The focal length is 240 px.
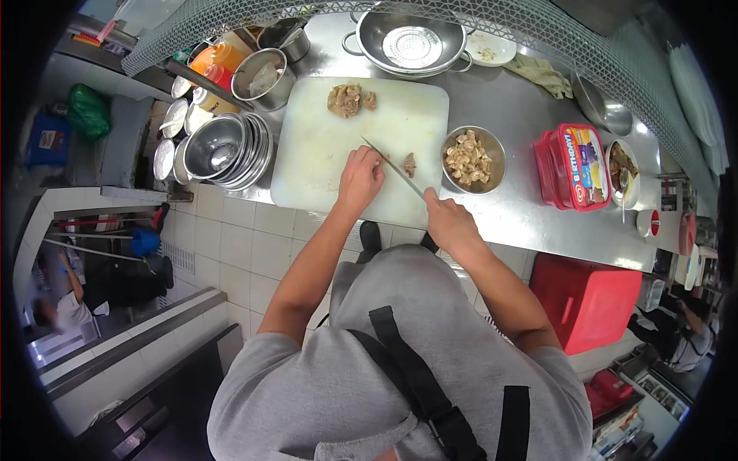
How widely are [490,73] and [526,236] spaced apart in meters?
0.450

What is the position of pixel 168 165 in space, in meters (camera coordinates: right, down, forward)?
(-0.783, -0.237, 0.623)

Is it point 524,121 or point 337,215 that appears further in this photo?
point 524,121

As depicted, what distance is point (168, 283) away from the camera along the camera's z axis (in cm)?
163.7

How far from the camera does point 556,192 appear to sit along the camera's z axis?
0.430m

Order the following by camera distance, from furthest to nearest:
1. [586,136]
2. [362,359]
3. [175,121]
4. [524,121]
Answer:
[175,121], [524,121], [586,136], [362,359]

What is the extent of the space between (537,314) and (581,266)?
943 mm

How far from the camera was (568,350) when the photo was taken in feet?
2.597

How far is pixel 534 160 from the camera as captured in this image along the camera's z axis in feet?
1.635

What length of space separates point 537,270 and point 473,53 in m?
1.314

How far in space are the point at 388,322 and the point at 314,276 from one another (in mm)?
192

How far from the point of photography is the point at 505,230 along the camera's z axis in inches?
20.46

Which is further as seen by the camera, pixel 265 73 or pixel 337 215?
pixel 265 73

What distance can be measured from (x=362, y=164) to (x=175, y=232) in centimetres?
207.0

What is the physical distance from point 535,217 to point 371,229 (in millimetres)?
951

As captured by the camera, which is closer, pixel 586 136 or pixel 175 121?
pixel 586 136

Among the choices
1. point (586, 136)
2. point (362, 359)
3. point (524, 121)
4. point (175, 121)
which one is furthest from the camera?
point (175, 121)

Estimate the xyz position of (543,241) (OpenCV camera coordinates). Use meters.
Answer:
(0.449, 0.038, 0.511)

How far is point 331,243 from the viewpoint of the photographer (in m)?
0.415

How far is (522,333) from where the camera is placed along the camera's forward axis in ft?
0.990

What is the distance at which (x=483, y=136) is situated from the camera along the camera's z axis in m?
0.492

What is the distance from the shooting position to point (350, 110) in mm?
481

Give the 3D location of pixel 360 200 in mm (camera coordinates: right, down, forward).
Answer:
(-26, -51, 436)
